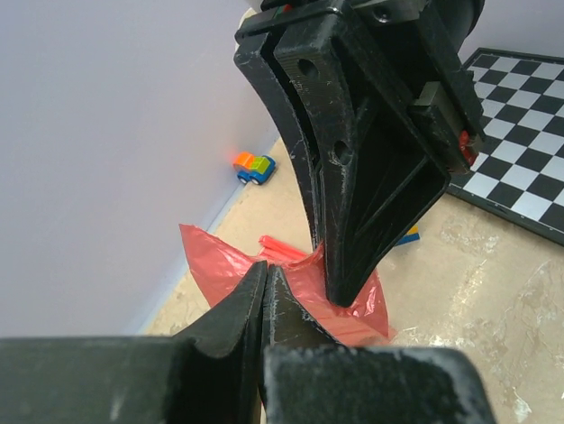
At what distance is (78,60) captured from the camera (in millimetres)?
509

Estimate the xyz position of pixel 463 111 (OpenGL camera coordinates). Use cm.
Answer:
(7.1, 3.9, -13.6)

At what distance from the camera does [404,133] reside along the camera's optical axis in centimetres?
13.7

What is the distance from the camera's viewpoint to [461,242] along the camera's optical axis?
1.643 ft

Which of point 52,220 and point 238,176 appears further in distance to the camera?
point 238,176

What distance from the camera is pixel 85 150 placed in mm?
544

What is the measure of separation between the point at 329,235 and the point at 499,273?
411 mm

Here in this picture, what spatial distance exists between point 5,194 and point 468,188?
660 mm

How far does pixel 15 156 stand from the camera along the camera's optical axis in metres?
0.48

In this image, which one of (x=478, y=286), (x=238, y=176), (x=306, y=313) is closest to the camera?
(x=306, y=313)

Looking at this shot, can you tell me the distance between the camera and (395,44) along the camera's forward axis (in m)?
0.12

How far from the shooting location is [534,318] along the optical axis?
0.41 meters

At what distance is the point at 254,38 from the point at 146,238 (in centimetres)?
59.1

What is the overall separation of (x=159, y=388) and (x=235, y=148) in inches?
29.75

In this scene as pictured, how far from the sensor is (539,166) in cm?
49.2

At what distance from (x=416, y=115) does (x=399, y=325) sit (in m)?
0.41

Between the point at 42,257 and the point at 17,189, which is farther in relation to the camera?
the point at 42,257

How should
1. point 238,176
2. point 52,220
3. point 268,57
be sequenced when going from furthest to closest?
point 238,176, point 52,220, point 268,57

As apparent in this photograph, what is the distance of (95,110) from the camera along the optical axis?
0.54 metres

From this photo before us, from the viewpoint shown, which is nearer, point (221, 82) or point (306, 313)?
point (306, 313)

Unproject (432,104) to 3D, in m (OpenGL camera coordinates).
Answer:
(0.055, 0.039, -0.127)

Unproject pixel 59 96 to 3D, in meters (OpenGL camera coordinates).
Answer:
(-0.317, 0.164, -0.502)

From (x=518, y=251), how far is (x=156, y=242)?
59.8 centimetres
